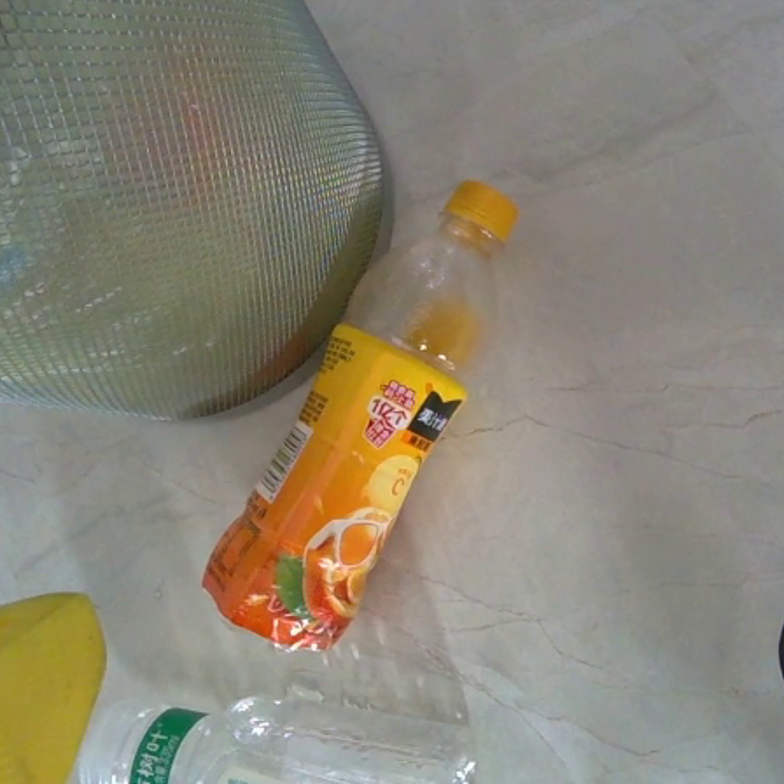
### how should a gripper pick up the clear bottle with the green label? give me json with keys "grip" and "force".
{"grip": "close the jaws across the sides of the body", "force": "gentle, since thin plastic can crush"}

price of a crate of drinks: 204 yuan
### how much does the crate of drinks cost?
the crate of drinks costs 204 yuan.

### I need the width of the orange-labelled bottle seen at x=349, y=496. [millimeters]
around 54 mm

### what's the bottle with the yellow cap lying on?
a pale, marble-look surface

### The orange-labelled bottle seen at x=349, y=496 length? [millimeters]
around 201 mm

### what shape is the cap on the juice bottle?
it's a short, round cylinder.

